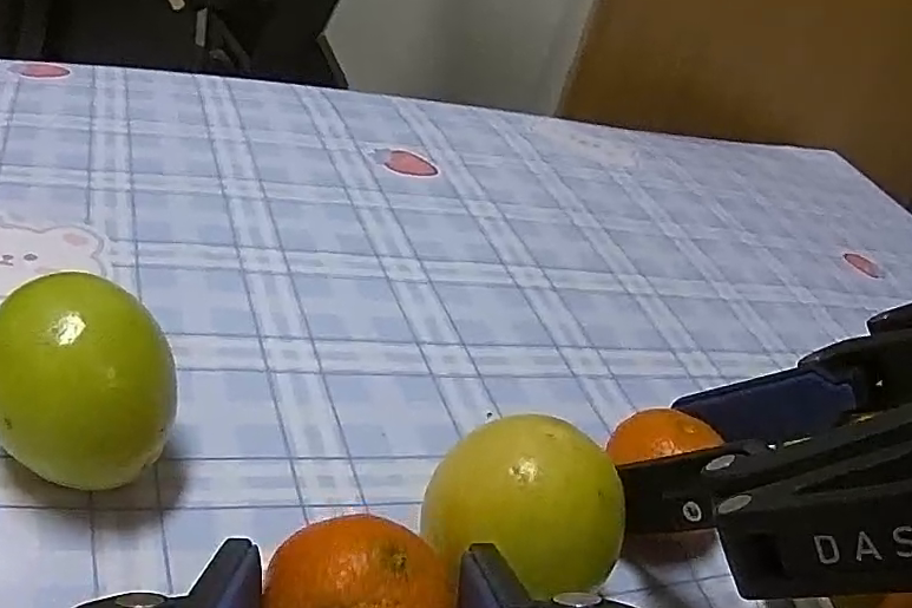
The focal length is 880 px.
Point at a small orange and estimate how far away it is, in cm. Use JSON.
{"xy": [360, 601], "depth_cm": 15.4}
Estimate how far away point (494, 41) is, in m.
1.201
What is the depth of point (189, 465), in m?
0.213
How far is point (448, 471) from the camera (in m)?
0.190
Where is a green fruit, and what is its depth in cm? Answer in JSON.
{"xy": [72, 357], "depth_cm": 17.8}
